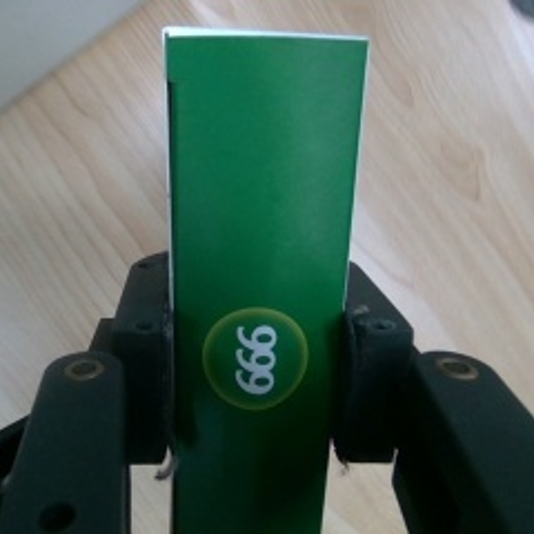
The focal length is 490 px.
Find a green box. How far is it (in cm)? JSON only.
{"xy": [265, 87], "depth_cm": 7.3}
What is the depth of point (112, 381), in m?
0.069
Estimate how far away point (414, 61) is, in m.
0.268
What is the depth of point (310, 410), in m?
0.084
